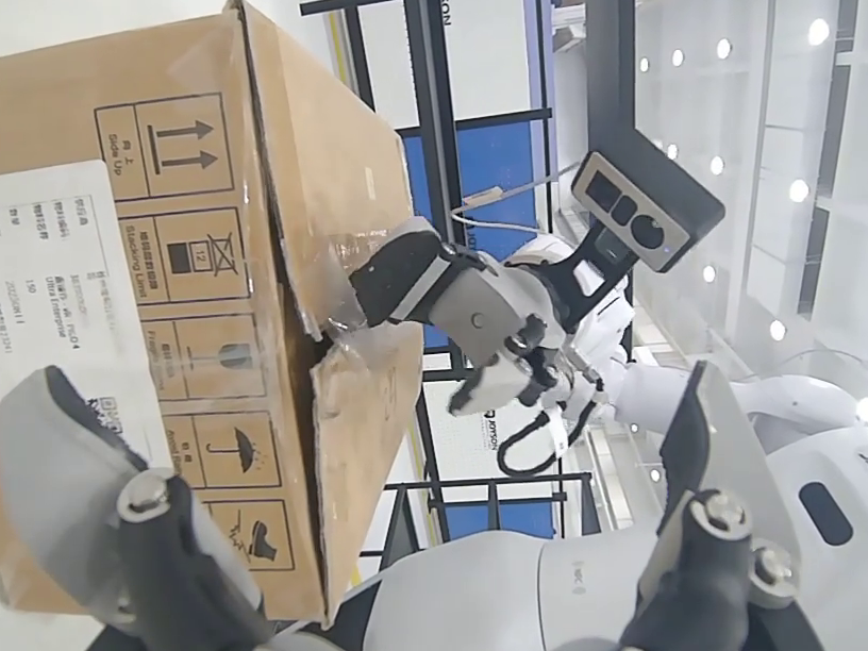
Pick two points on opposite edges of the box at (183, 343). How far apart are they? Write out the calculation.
Physical size ≈ 18.6 cm
Edge pixels: (112, 37), (227, 533)
Size in pixels = √((227 − 112)² + (533 − 37)²) = 509 px
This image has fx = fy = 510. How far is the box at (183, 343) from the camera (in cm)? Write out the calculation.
Distance = focal length × physical size / size in pixels = 510 × 18.6 / 509 = 18.6 cm
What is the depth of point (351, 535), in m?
0.24
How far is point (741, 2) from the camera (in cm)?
539.2
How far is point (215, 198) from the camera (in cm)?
17.5
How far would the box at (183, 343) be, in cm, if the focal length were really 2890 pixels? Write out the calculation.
Distance = focal length × physical size / size in pixels = 2890 × 18.6 / 509 = 105.6 cm
